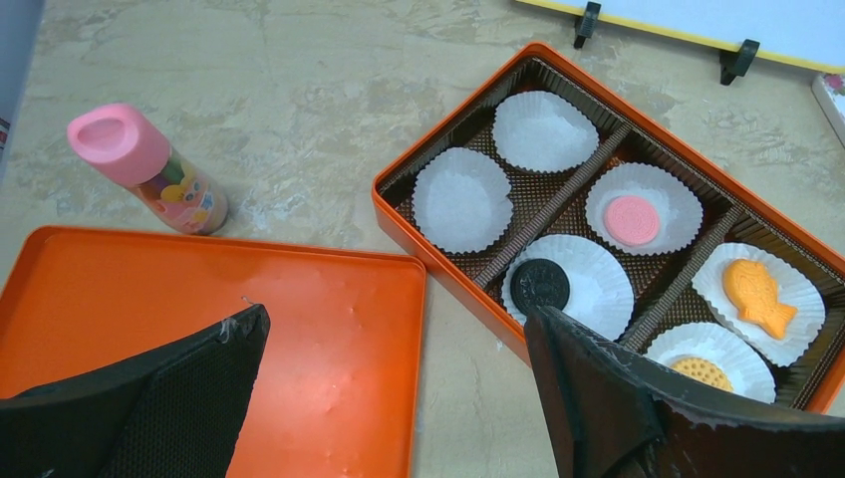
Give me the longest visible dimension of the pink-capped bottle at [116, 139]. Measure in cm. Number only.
12.4
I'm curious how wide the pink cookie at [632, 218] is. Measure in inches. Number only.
1.8
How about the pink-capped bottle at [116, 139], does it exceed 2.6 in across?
nope
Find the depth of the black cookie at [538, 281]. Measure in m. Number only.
0.322
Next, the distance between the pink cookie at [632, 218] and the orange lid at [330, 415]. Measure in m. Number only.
0.284
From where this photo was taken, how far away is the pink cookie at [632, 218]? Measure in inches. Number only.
13.9
